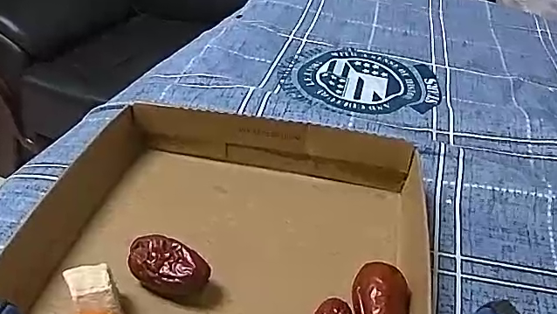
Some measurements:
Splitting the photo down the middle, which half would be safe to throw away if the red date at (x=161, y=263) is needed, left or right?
right

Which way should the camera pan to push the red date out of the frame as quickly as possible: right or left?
right

